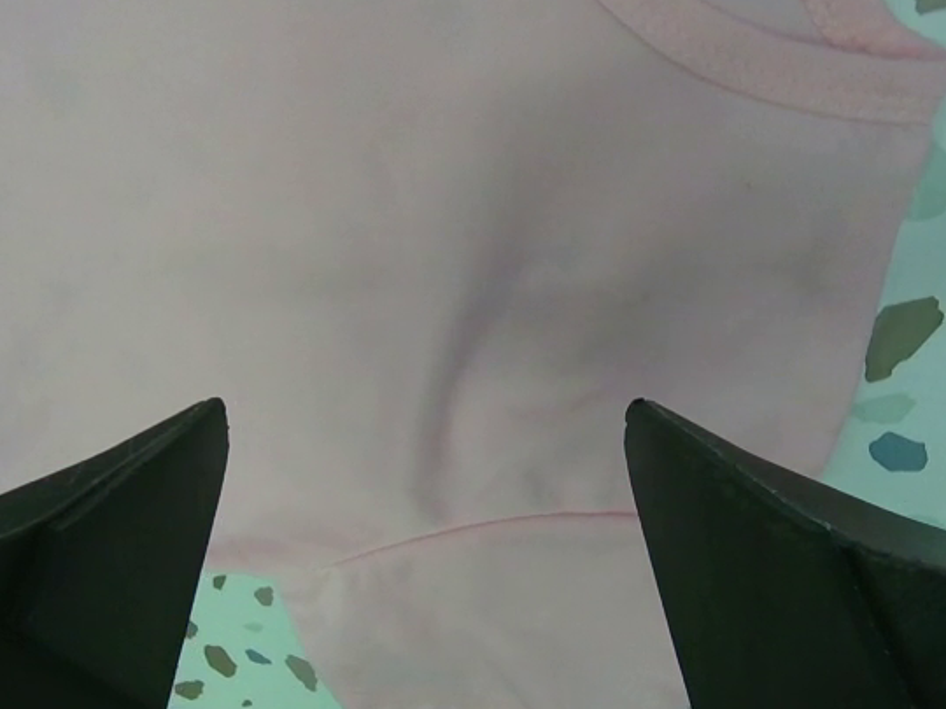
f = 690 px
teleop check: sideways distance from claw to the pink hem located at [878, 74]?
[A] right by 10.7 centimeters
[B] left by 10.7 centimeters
A
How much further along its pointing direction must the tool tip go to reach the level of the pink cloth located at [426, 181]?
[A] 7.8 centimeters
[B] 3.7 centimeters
A
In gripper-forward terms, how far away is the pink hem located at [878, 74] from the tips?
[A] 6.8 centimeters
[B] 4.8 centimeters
A
